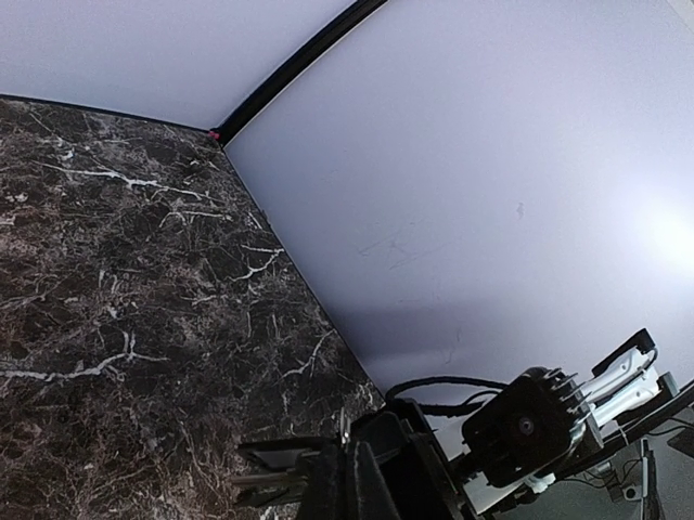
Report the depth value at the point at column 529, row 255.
0.597 metres
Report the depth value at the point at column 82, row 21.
0.335 metres
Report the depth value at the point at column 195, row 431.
0.328 metres
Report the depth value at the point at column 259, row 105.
0.748 metres
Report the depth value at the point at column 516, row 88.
0.568 metres
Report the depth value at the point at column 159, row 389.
0.325 metres
